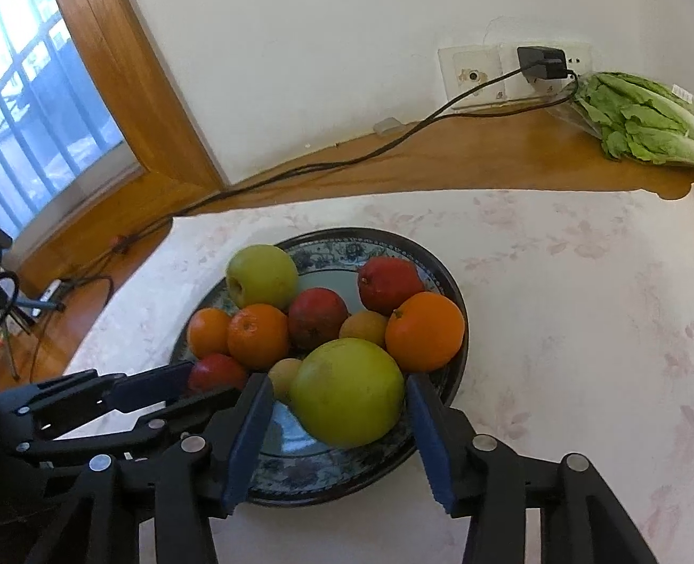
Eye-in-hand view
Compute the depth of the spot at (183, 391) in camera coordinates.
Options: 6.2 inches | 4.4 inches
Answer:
6.2 inches
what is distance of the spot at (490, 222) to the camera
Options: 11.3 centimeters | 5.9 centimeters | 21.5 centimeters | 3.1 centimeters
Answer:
21.5 centimeters
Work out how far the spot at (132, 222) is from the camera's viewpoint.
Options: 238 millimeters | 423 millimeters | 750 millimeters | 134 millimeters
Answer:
423 millimeters
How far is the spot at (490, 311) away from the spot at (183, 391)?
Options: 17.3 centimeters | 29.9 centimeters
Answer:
17.3 centimeters
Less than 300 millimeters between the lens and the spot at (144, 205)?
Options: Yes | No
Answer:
No
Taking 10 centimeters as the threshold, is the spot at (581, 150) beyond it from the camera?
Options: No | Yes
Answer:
Yes
